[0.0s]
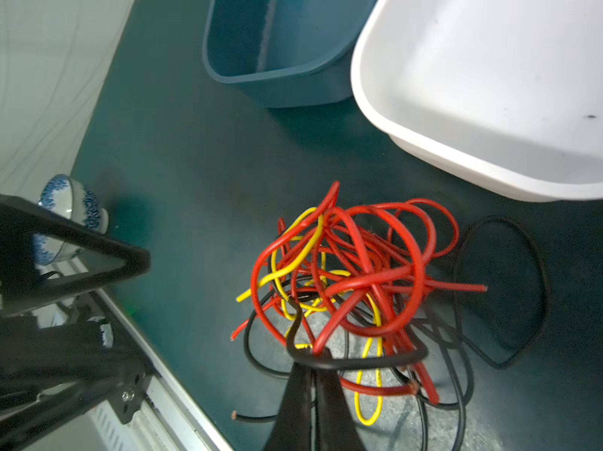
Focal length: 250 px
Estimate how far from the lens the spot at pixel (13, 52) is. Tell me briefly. Maybe 41.2 centimeters.
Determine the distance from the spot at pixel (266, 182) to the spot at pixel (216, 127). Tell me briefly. About 10.9 centimeters.
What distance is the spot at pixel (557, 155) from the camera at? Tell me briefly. Close to 14.8 centimeters.
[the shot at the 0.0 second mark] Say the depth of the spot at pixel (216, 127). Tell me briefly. Roughly 31.1 centimeters from the viewpoint.
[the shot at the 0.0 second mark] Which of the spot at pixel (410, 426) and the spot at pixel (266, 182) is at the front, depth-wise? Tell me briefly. Going with the spot at pixel (410, 426).
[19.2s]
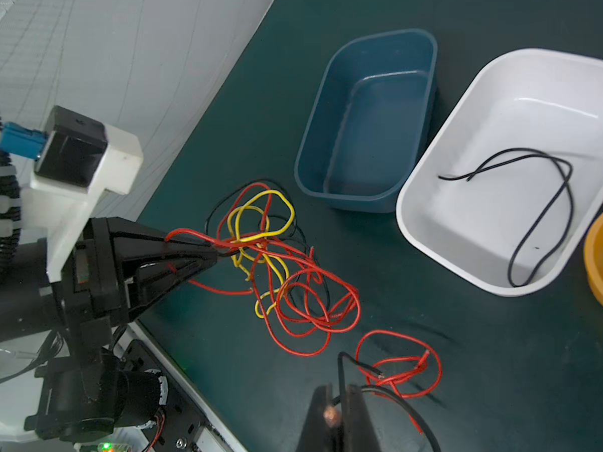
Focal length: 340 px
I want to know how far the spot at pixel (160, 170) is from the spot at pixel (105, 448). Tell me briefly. About 46.8 centimeters apart.
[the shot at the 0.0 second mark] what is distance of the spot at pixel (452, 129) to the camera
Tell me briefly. It's roughly 17.8 centimeters from the lens.
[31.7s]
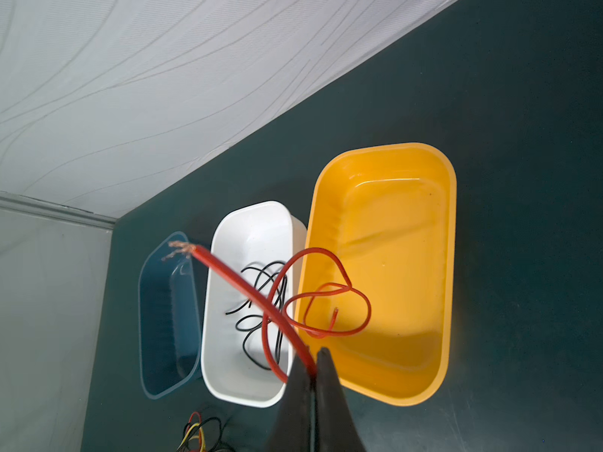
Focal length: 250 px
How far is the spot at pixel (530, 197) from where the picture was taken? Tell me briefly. I'd say 25.3 centimeters.
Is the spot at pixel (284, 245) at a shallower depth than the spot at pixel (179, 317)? yes
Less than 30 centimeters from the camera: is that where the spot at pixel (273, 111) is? no
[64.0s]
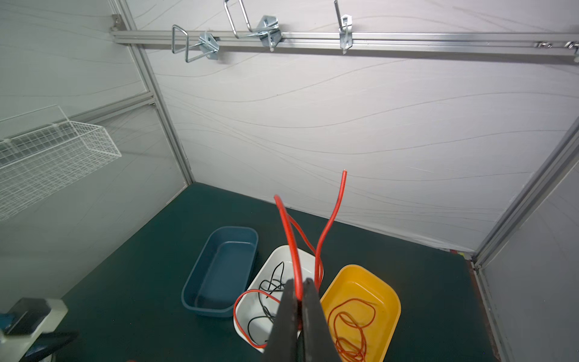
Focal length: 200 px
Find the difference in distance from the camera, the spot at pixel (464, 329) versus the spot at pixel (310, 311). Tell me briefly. by 43.6 centimeters
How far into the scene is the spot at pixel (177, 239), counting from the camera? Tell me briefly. Close to 73.5 centimeters.
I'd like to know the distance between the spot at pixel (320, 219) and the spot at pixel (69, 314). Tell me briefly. Best guess: 78.0 centimeters.
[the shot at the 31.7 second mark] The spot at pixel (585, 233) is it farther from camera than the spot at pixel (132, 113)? no
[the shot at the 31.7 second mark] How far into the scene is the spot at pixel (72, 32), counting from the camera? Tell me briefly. Roughly 35.6 centimeters from the viewpoint.
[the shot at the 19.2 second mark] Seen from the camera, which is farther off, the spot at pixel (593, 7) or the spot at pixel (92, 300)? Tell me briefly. The spot at pixel (593, 7) is farther.
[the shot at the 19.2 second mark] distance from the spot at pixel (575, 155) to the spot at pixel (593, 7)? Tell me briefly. I get 21.1 centimeters.
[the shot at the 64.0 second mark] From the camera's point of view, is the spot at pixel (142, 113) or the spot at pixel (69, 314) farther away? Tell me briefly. The spot at pixel (142, 113) sits farther back.
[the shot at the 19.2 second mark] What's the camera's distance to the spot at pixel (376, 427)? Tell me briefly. I'd estimate 35.5 centimeters.
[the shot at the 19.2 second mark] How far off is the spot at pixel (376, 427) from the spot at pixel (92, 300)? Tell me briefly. About 29.0 centimeters apart.
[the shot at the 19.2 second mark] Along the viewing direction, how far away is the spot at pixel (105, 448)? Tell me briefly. About 49.9 centimeters.
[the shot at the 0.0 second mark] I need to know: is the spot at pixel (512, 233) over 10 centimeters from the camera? yes
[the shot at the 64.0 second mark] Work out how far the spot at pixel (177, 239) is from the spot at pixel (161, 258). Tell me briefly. It's about 7.4 centimeters.
